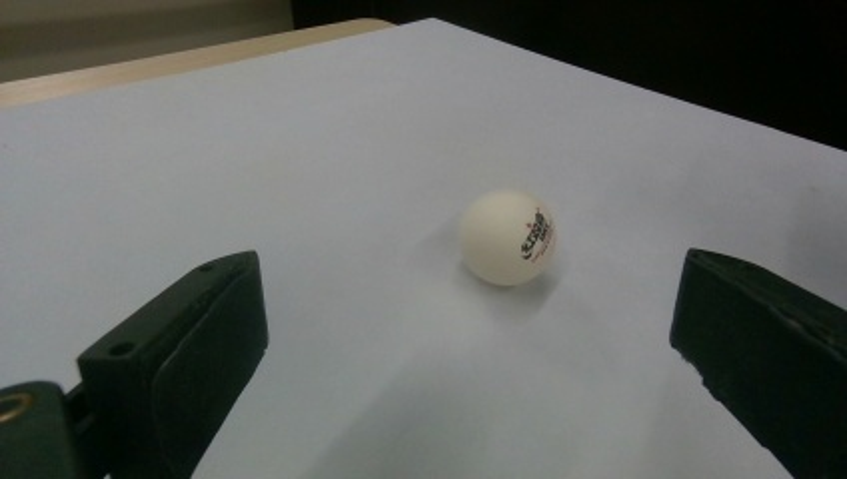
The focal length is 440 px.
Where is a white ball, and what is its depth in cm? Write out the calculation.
Position in the image: (506, 230)
Opposite edges: (460, 237), (554, 237)
Size in pixels = 554 − 460 = 94 px
True size ≈ 3.6 cm
Depth = focal length × true size / size in pixels = 440 × 3.6 / 94 = 16.9 cm
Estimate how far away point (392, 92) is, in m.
0.330
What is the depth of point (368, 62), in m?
0.368
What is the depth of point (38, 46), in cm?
109.8
